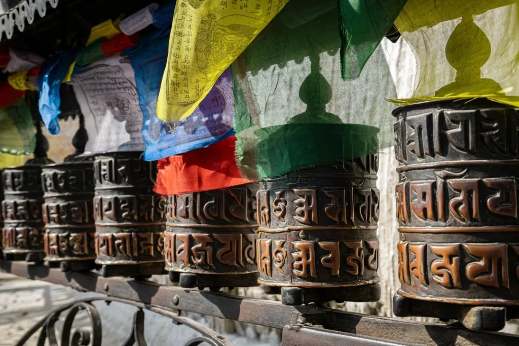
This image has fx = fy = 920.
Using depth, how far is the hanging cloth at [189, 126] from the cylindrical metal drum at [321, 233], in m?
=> roughly 0.35 metres
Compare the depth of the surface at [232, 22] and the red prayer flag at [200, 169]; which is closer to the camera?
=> the surface at [232, 22]
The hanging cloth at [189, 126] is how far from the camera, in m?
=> roughly 1.69 metres
